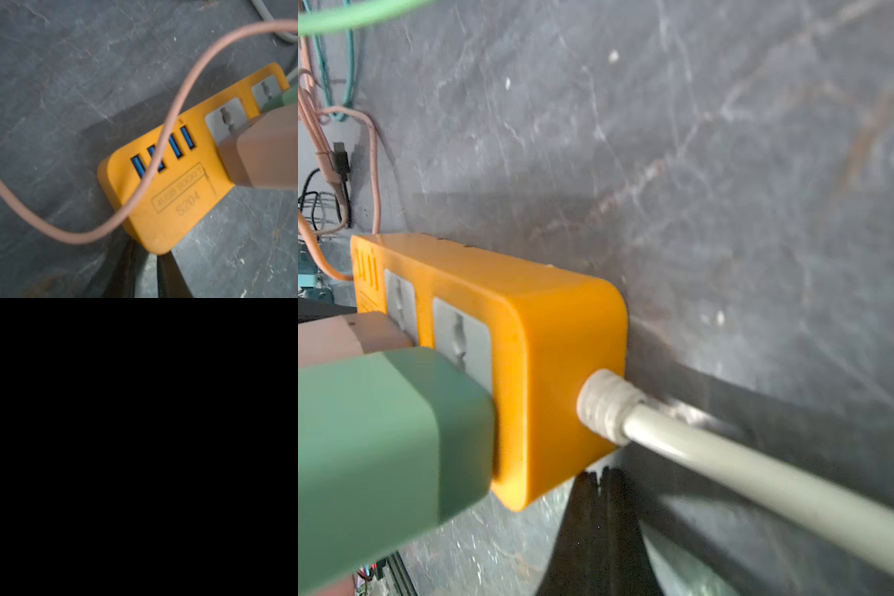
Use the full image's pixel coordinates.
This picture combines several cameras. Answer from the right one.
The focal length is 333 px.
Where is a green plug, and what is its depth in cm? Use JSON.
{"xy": [337, 443], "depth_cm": 6.0}
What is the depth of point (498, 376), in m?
0.07
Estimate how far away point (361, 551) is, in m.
0.06
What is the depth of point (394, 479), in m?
0.06
